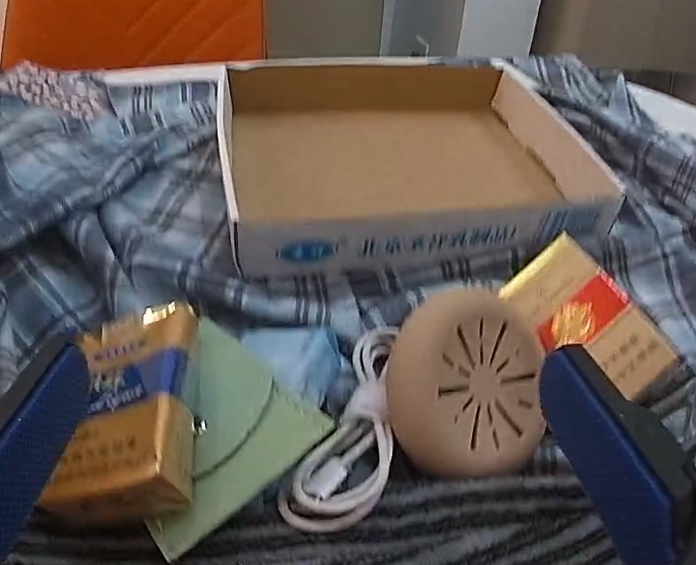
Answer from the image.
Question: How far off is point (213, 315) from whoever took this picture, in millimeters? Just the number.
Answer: 264

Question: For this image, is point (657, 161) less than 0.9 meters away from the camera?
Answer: Yep

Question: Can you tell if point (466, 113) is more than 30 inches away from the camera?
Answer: Nope

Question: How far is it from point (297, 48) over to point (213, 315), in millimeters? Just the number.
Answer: 989

